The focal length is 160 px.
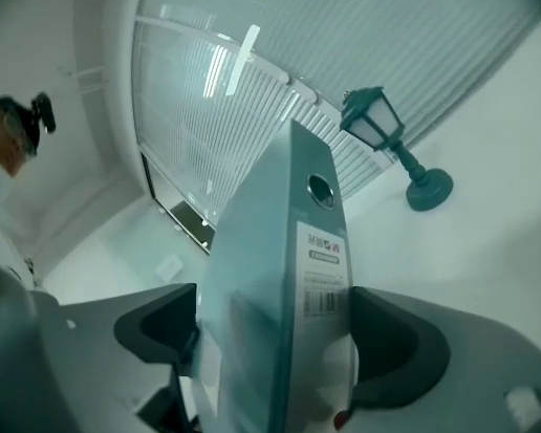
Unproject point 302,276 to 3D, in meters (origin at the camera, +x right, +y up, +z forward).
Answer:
(0.016, -0.030, 0.076)

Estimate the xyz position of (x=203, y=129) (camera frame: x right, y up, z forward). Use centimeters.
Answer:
(-31.6, 41.1, 65.8)

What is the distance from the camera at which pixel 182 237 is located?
1856mm

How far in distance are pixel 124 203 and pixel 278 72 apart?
2449mm

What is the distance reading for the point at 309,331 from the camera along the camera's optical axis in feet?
0.217

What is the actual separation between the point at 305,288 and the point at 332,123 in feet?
1.499

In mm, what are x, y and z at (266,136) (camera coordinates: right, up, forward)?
(-13, 283, 524)

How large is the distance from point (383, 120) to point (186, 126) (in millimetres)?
890

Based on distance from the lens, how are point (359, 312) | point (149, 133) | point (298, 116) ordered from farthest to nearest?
point (149, 133), point (298, 116), point (359, 312)

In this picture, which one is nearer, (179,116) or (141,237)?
(179,116)

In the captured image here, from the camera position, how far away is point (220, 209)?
1004 mm

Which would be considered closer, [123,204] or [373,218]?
[373,218]

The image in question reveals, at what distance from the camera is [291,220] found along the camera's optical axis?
0.073 meters

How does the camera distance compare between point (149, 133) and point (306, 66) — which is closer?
point (306, 66)

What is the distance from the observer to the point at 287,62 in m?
0.328

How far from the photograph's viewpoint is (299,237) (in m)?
0.071

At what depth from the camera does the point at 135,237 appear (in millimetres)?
1615

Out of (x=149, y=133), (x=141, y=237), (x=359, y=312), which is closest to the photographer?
(x=359, y=312)

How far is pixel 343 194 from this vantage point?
507 millimetres

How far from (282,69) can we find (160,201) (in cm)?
220.3

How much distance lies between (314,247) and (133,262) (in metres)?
2.226

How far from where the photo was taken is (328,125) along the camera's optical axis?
39.5 cm

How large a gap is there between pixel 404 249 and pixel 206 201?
3.585ft
